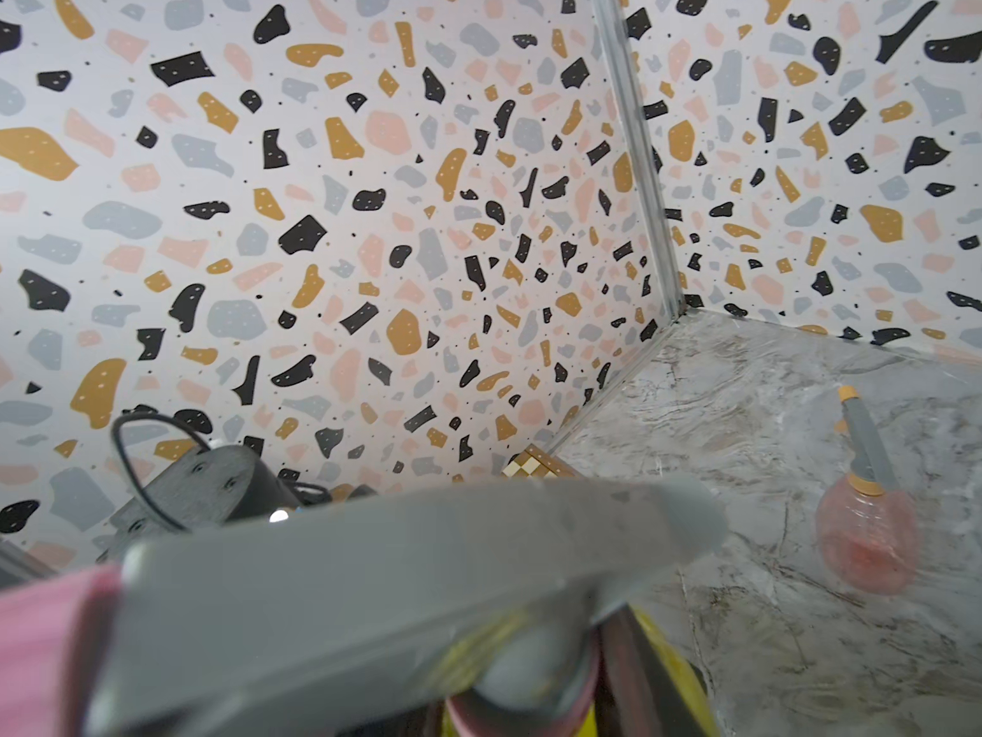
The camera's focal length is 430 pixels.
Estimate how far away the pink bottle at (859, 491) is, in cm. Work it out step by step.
Actual size ≈ 21.2 cm
Edge pixels: (840, 387), (879, 594)
Size in pixels = sqrt((879 - 840)^2 + (594 - 387)^2) = 211 px
Distance from the camera = focal length * actual size / size in pixels = 430 * 21.2 / 211 = 43.2 cm
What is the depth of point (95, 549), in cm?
50.0
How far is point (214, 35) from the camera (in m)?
0.473
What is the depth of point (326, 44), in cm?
53.0
